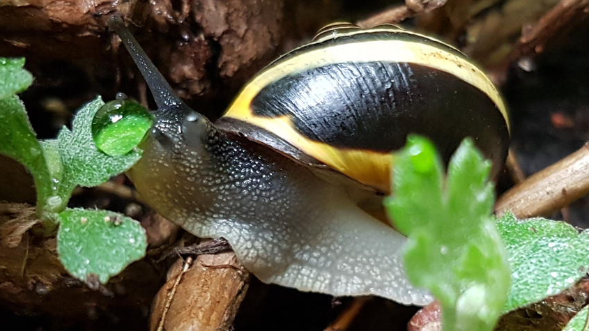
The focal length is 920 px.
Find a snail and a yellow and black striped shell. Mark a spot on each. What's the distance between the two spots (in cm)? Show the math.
Snail: at (315, 154), depth ≈ 7.2 cm
Yellow and black striped shell: at (370, 102), depth ≈ 7.2 cm
Offset in the image plane ≈ 0.6 cm
Depth offset = 7.2 − 7.2 = 0.0 cm
Straight-line distance = √(offset in the image plane² + depth offset²) = √(0.6² + 0.0²) = 0.6 cm
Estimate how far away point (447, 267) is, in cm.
4.0
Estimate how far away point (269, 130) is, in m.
0.07
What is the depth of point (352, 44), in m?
0.07
